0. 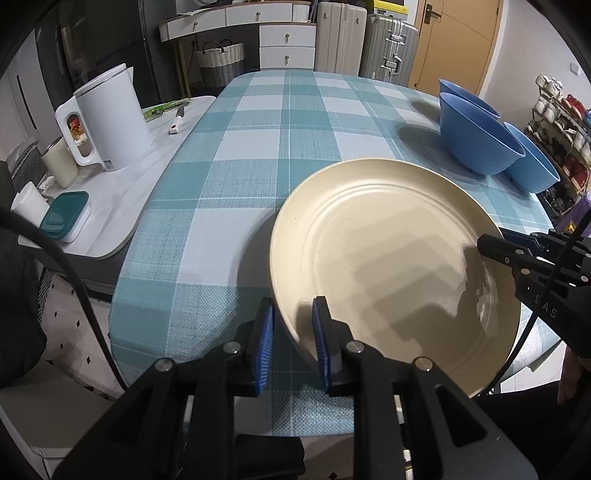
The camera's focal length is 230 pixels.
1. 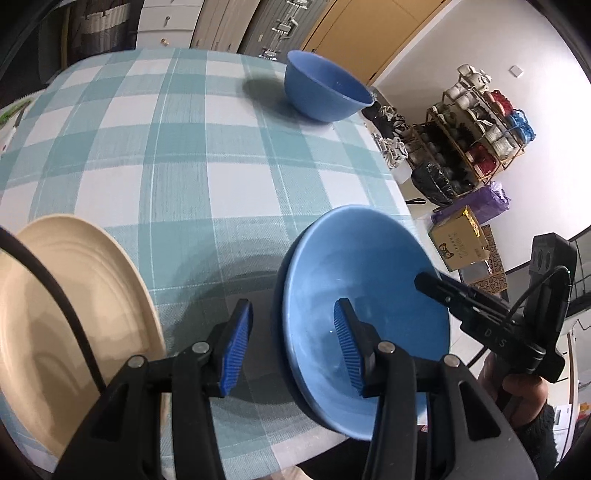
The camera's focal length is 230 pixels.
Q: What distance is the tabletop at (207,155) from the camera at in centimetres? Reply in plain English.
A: Around 23.4 cm.
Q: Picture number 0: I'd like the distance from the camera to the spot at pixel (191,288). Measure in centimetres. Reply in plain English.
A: Estimated at 15.8 cm.
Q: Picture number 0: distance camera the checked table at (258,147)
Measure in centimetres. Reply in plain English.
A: 25.6 cm from the camera.
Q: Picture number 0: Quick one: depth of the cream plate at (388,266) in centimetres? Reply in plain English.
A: The cream plate at (388,266) sits about 15.8 cm away.
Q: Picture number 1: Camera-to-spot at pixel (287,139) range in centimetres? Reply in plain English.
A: Close to 30.4 cm.
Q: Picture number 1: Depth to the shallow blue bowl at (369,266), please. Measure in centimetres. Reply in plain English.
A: Its depth is about 19.6 cm.
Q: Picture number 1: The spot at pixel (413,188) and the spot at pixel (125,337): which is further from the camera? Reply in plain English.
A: The spot at pixel (413,188), by depth.
